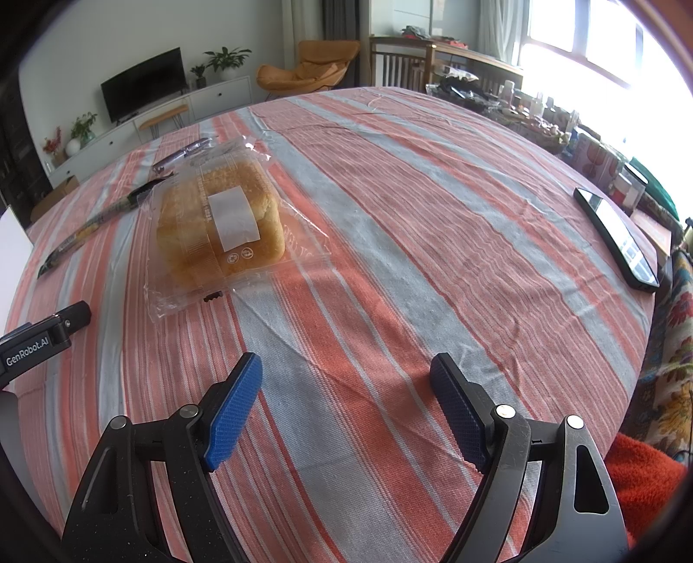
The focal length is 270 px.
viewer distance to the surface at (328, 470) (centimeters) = 9.9
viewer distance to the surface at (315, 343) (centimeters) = 14.1
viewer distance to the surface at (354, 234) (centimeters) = 19.7
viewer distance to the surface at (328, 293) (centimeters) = 16.2
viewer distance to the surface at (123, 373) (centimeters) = 12.1
